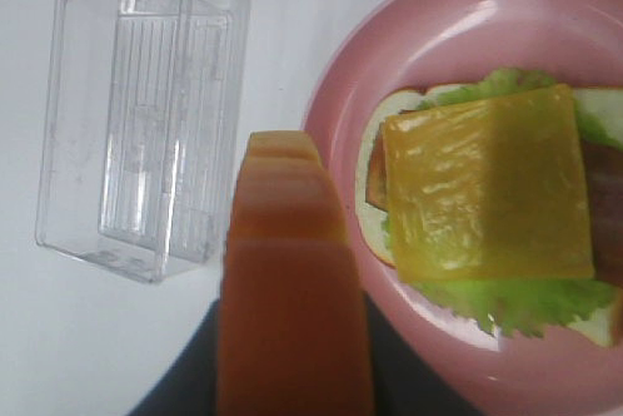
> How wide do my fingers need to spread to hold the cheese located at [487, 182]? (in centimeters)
8.6 centimeters
